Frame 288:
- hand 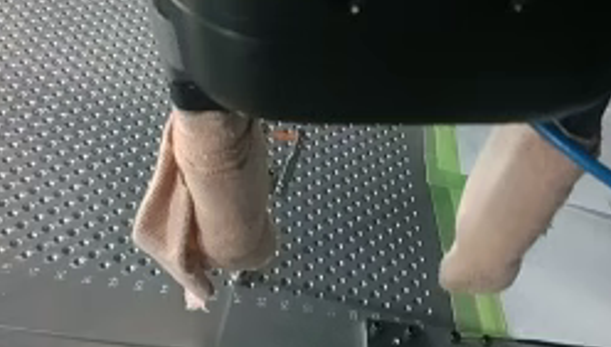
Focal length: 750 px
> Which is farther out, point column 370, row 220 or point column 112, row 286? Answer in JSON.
{"result": "point column 370, row 220"}
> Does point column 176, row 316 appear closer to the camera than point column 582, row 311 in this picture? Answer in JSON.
{"result": true}
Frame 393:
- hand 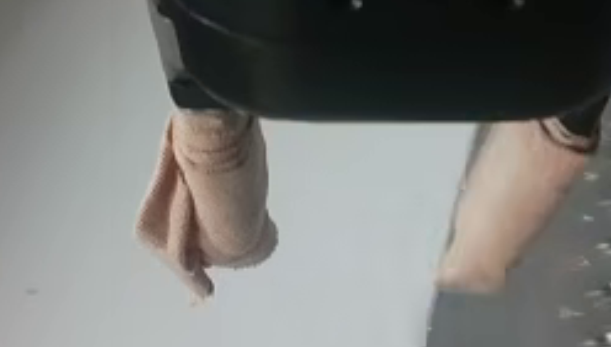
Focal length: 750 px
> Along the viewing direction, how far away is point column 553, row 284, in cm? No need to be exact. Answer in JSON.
{"result_cm": 27}
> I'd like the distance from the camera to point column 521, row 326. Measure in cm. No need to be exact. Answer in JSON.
{"result_cm": 26}
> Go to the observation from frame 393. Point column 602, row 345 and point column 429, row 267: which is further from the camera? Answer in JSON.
{"result": "point column 429, row 267"}
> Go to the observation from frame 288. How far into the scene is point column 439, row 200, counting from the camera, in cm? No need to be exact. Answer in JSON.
{"result_cm": 77}
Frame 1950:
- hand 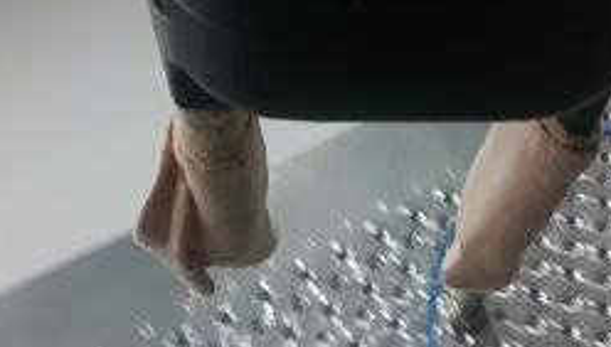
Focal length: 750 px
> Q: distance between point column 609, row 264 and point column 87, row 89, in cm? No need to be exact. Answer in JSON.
{"result_cm": 89}
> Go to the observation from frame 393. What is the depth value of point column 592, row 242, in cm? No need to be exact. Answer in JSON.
{"result_cm": 27}
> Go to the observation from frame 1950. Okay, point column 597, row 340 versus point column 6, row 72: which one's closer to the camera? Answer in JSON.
{"result": "point column 597, row 340"}
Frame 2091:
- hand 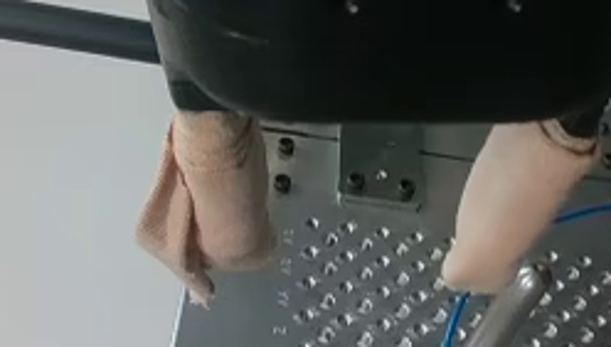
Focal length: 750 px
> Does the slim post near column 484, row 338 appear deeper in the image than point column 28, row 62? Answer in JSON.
{"result": false}
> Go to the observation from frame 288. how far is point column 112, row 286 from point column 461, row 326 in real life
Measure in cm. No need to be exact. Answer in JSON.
{"result_cm": 30}
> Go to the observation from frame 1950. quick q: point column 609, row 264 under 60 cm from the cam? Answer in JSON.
{"result": true}
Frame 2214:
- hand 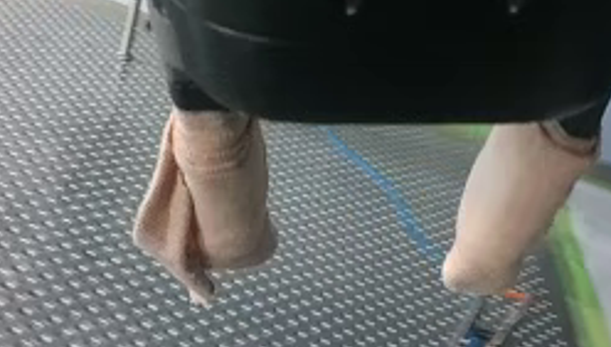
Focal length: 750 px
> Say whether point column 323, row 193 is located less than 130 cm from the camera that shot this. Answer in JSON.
{"result": true}
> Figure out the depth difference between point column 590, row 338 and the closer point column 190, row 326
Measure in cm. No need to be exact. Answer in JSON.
{"result_cm": 17}
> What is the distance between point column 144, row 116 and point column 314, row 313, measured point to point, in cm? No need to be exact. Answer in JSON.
{"result_cm": 31}
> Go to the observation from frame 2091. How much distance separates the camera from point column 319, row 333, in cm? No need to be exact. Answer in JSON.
{"result_cm": 38}
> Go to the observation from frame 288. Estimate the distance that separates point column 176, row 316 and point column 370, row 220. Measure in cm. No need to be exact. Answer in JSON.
{"result_cm": 22}
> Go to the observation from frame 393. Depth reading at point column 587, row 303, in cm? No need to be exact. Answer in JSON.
{"result_cm": 26}
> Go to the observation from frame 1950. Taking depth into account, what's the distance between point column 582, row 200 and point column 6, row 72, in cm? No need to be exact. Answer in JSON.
{"result_cm": 96}
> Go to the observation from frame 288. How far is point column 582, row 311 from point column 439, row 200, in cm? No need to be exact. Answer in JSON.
{"result_cm": 17}
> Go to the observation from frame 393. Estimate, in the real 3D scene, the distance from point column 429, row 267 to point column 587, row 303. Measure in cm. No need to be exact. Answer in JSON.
{"result_cm": 6}
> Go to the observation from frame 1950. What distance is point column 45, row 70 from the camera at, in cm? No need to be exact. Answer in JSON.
{"result_cm": 111}
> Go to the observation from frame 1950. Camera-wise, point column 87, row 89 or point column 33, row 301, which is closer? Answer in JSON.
{"result": "point column 33, row 301"}
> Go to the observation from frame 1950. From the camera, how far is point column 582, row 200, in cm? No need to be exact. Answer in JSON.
{"result_cm": 35}
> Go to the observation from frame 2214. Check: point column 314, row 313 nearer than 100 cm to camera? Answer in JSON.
{"result": true}
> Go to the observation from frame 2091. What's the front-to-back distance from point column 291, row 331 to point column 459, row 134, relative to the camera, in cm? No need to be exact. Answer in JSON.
{"result_cm": 11}
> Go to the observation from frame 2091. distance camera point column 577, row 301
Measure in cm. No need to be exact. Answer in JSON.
{"result_cm": 41}
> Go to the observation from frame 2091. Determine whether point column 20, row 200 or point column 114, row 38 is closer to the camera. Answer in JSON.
{"result": "point column 114, row 38"}
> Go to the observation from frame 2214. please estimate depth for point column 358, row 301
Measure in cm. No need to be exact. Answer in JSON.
{"result_cm": 67}
